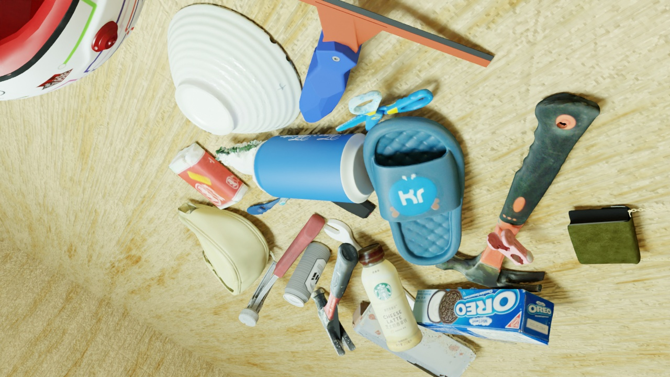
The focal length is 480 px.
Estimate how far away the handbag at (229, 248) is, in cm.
93.0
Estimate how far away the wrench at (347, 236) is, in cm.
80.3
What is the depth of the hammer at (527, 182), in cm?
52.8
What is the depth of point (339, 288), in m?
0.81
